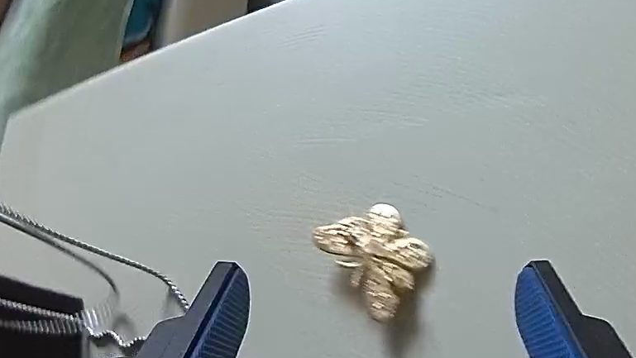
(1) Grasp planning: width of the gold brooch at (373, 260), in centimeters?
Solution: approx. 3.6 centimeters
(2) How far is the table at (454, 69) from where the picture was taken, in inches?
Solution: approx. 7.6 inches
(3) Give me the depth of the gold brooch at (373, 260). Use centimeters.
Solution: approx. 17.3 centimeters
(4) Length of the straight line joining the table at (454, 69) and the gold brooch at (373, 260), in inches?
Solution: approx. 3.1 inches
